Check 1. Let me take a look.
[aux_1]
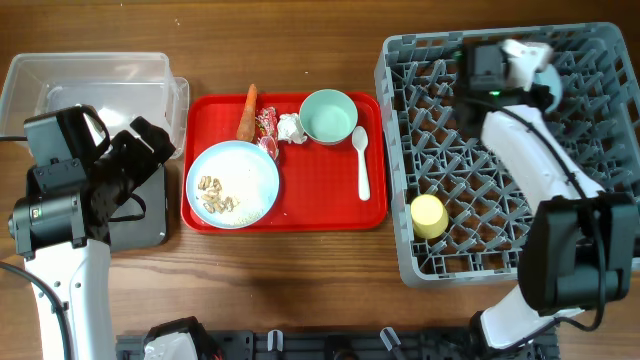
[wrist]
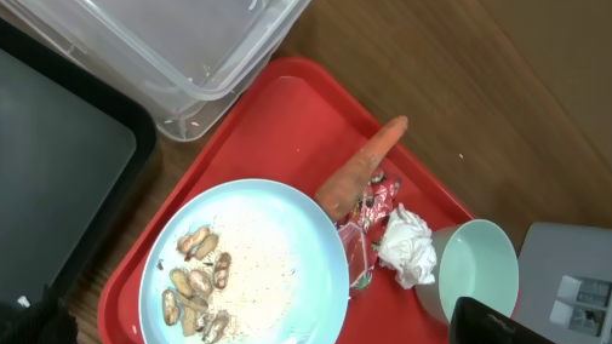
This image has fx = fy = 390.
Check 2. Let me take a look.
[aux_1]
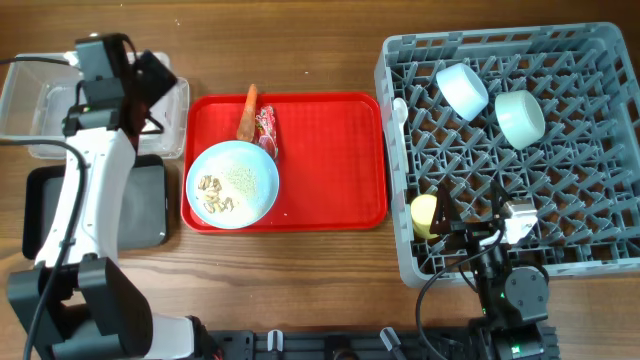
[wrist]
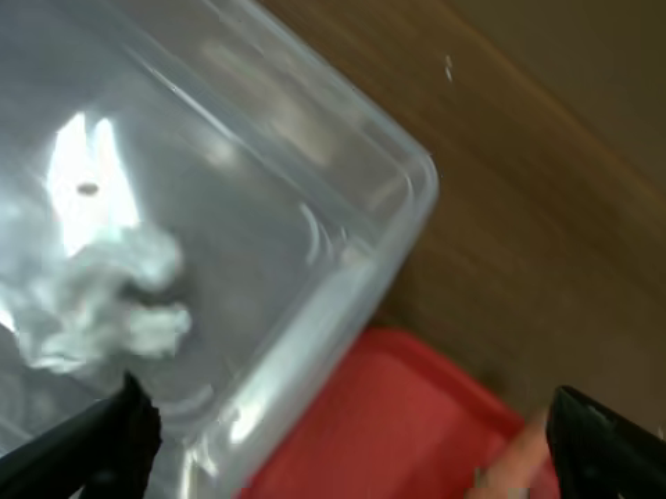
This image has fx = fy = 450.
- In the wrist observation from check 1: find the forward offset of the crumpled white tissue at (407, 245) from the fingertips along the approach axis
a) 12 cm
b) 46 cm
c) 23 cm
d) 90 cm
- c) 23 cm
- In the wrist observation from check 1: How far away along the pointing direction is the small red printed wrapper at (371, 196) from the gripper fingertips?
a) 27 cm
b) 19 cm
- a) 27 cm
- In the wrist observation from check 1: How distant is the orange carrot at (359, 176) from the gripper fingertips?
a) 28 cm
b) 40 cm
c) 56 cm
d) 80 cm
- a) 28 cm
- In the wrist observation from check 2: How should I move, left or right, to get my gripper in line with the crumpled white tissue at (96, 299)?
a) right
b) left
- b) left
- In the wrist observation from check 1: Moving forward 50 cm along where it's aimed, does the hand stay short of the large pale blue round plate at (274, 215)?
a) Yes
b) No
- b) No
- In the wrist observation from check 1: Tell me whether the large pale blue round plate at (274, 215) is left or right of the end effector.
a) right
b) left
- a) right
